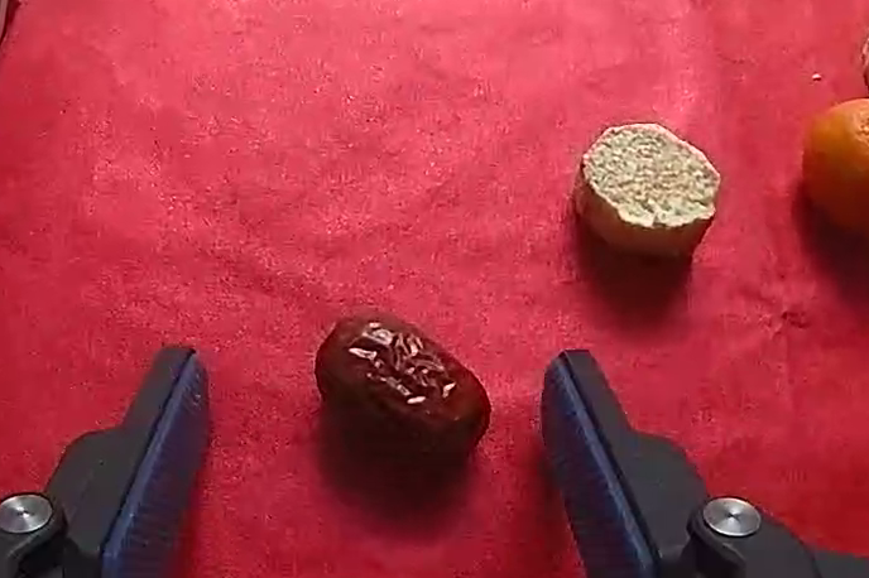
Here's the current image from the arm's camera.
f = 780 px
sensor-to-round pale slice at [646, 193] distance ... 5.4 inches
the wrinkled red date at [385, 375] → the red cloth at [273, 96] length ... 2.7 inches
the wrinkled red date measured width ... 0.7 inches
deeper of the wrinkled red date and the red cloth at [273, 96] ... the red cloth
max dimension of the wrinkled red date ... 1.1 inches
